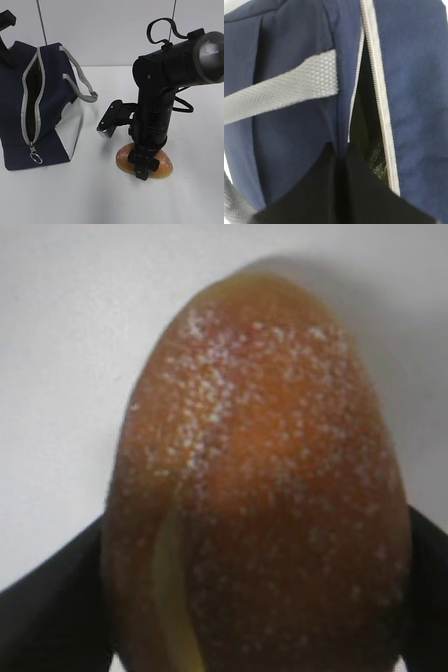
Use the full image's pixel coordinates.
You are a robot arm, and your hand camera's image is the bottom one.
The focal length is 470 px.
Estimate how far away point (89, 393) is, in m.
0.134
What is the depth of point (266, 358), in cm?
8.4
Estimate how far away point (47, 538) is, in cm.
15.1
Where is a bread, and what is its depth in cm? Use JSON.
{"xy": [258, 465], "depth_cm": 8.0}
